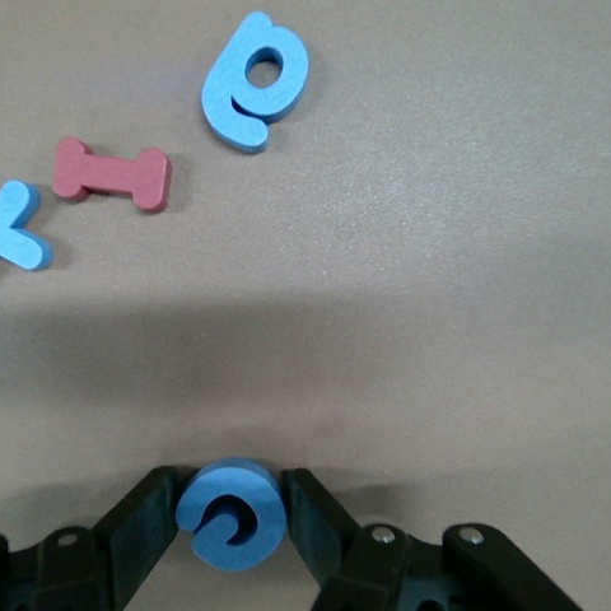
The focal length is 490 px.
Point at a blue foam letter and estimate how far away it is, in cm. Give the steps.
Position in the image: (238, 107)
Opposite edges: (220, 136), (289, 31)
Apparent span = √((289 - 220)² + (136 - 31)²) = 126 px
Real span ≈ 3.4 cm
Distance from the camera = focal length × real span / apparent span = 490 × 3.4 / 126 = 13.2 cm
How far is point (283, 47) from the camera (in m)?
0.133
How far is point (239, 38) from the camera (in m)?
0.134
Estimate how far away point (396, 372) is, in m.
0.146
